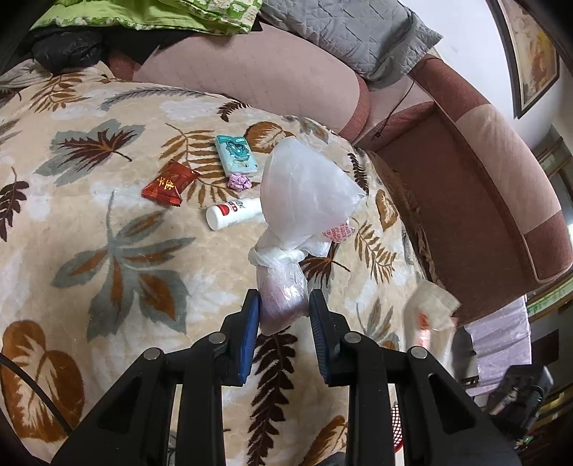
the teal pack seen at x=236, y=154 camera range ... 12.5 inches
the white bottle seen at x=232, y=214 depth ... 10.2 inches
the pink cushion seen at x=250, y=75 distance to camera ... 16.3 inches
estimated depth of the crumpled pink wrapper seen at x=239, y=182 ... 11.8 inches
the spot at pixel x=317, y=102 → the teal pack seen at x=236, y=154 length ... 14.8 inches
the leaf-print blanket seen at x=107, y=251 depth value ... 6.8 inches
